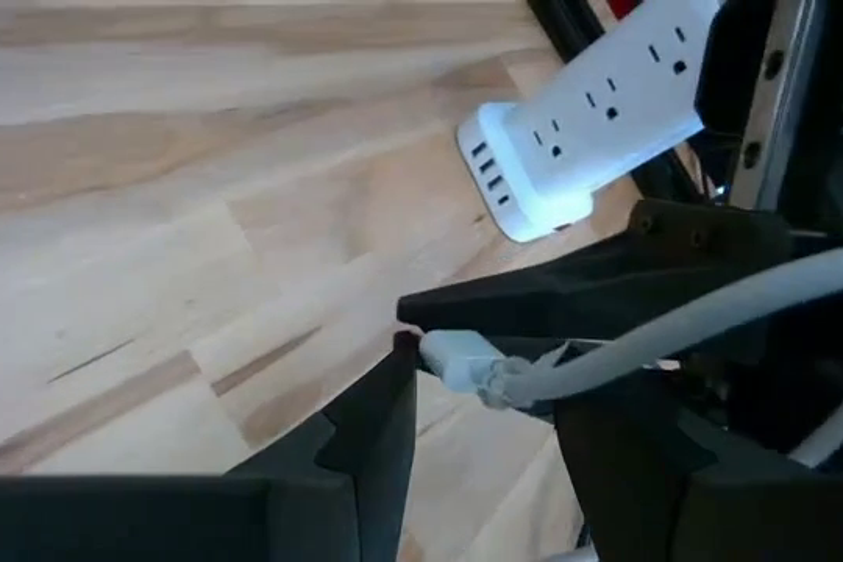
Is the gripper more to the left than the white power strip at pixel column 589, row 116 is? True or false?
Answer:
True
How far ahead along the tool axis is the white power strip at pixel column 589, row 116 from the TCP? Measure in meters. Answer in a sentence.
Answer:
To be level with the white power strip at pixel column 589, row 116, the gripper must still advance 0.179 m.
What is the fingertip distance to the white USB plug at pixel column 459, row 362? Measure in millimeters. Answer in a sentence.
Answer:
The separation between the fingertips and the white USB plug at pixel column 459, row 362 measures 12 mm.
